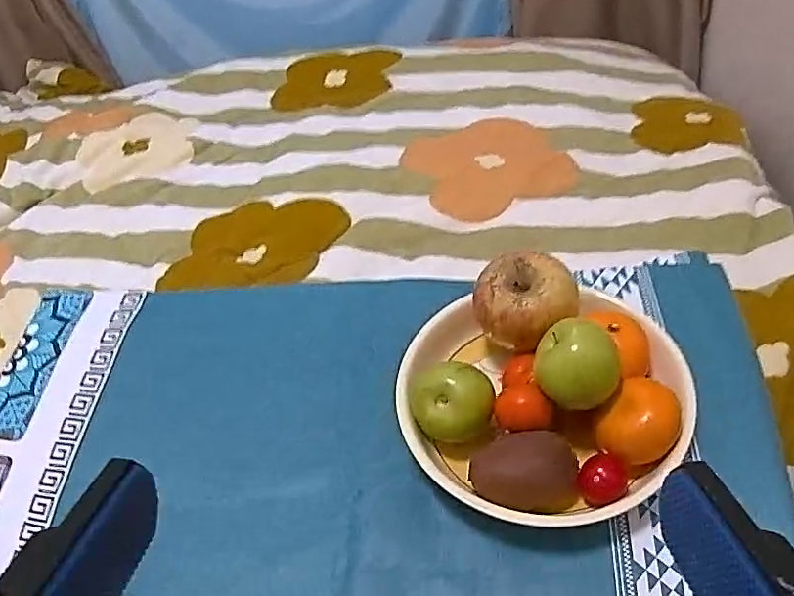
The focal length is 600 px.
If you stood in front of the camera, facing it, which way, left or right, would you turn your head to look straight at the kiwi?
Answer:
Left
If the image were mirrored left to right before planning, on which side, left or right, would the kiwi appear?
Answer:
Left
